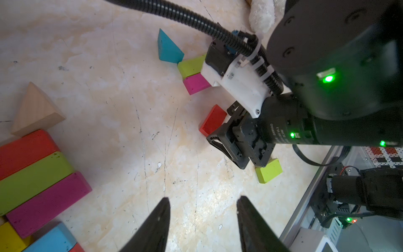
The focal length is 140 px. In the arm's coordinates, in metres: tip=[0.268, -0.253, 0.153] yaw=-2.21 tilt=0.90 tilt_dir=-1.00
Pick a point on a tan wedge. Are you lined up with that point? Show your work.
Tan wedge: pixel (35, 111)
Spot straight below the gripper: (166, 190)
Gap right in the picture ≈ -0.154 m
Gap up in the picture ≈ 0.080 m
Picture right, in the arm's axes = (cos(yaw), sin(yaw)) = (cos(-2.21), sin(-2.21)) = (-0.597, -0.803)
Picture up, in the arm's axes = (-sin(yaw), cos(yaw)) = (0.803, -0.597)
Move = gap right × picture right + gap up × picture up = -0.154 × (-0.597, -0.803) + 0.080 × (0.803, -0.597) = (0.156, 0.076) m
Goal = tip + move = (0.268, -0.253) + (0.156, 0.076) = (0.424, -0.177) m
Length of the move = √(0.156² + 0.076²) = 0.174 m
Lined up (within 0.02 m)? 0.174 ≥ 0.02, so no
